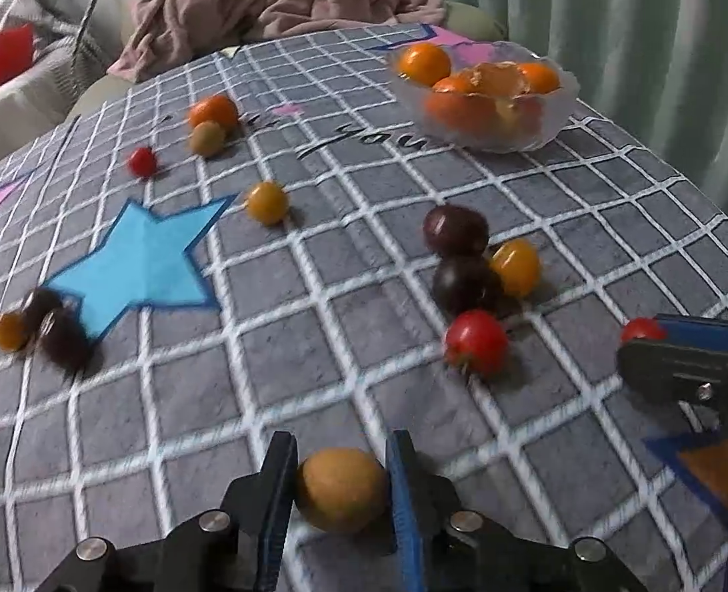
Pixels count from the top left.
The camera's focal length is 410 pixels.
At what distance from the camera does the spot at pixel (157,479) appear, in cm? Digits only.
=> 12.2
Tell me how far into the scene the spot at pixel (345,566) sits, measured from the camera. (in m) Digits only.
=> 0.103
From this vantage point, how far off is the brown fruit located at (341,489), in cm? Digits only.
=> 9.6
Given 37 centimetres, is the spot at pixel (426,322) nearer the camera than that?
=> yep
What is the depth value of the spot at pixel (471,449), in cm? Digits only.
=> 12.5
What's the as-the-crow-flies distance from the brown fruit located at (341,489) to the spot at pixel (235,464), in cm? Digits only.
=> 4.9
